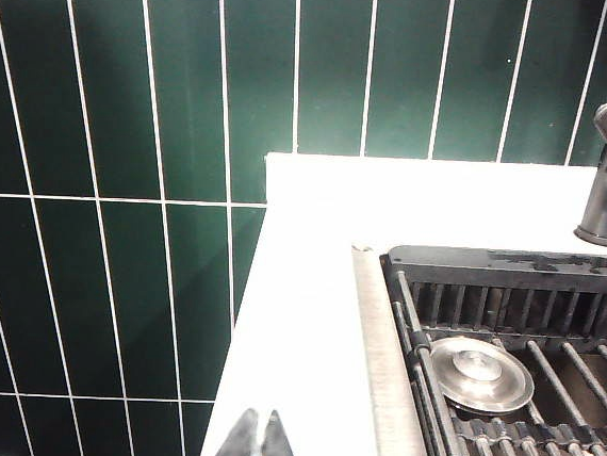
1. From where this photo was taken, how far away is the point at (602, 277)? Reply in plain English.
The camera is separated from the point at (602, 277) by 0.415 metres.
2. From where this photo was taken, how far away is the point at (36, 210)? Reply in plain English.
The camera is separated from the point at (36, 210) by 0.584 metres.
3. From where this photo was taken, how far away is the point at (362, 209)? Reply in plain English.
The camera is separated from the point at (362, 209) by 0.556 metres.
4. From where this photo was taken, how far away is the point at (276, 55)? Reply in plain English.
The camera is separated from the point at (276, 55) by 0.511 metres.
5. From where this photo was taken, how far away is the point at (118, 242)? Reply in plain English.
The camera is separated from the point at (118, 242) by 0.597 metres.
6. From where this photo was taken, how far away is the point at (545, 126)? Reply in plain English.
The camera is separated from the point at (545, 126) by 0.534 metres.
